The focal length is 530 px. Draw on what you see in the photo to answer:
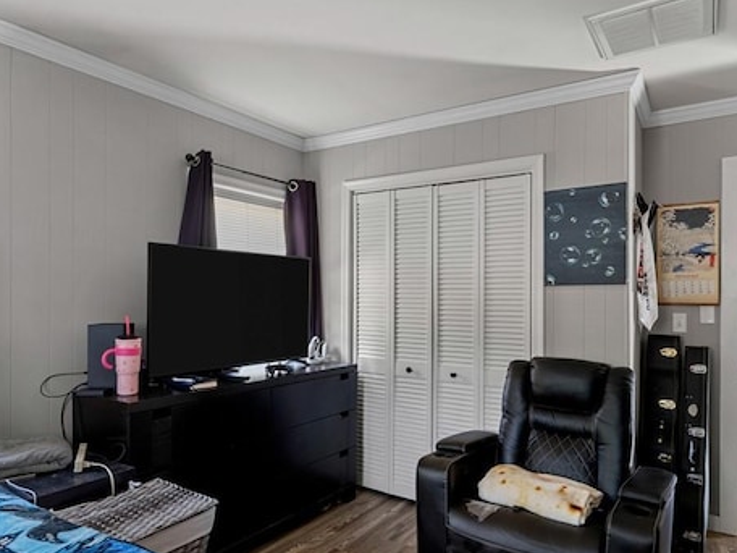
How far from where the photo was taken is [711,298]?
10.6 ft

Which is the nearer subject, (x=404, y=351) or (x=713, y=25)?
(x=713, y=25)

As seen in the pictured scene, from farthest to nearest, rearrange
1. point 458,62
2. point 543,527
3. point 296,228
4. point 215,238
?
point 296,228, point 215,238, point 458,62, point 543,527

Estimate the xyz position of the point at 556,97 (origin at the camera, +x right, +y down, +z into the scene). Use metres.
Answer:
(1.12, -1.06, 3.12)

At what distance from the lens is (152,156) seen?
307cm

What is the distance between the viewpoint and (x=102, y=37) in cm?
253

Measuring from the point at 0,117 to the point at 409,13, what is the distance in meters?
1.88

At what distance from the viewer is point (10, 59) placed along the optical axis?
2457 millimetres

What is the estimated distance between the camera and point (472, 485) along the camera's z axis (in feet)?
8.34

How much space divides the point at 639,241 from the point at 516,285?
2.42 ft

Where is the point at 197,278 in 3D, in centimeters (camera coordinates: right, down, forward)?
(-90, 1, 281)

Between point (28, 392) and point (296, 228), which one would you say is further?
point (296, 228)

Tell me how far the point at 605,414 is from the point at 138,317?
98.6 inches

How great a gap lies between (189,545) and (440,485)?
1.08 metres

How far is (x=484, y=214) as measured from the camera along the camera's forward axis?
134 inches

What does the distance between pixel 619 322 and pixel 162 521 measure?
2.44 meters

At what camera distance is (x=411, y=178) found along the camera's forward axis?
145 inches

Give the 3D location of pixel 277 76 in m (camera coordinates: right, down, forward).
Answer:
(-0.51, -1.12, 2.97)

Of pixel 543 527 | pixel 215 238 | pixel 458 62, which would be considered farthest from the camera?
pixel 215 238

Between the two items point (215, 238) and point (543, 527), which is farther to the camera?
point (215, 238)

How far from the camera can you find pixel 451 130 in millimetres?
3539

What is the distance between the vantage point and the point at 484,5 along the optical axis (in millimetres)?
2200

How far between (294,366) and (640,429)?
2146 mm
